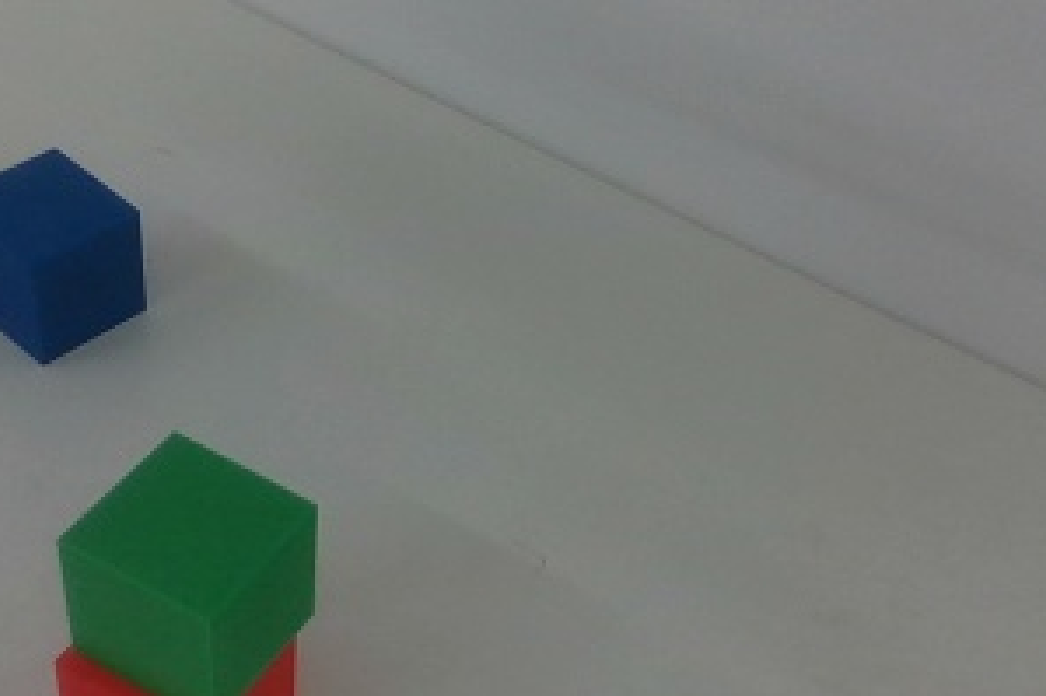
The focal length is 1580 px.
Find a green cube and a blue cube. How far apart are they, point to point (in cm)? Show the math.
Green cube: at (187, 554), depth ≈ 42.8 cm
Blue cube: at (47, 243), depth ≈ 59.7 cm
Gap in the image plane ≈ 13.4 cm
Depth gap = 59.7 − 42.8 = 16.9 cm
Total distance = √(gap in the image plane² + depth gap²) = √(13.4² + 16.9²) = 21.6 cm
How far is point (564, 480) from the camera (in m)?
0.612
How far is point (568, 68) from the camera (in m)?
0.728
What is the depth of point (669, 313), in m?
0.684
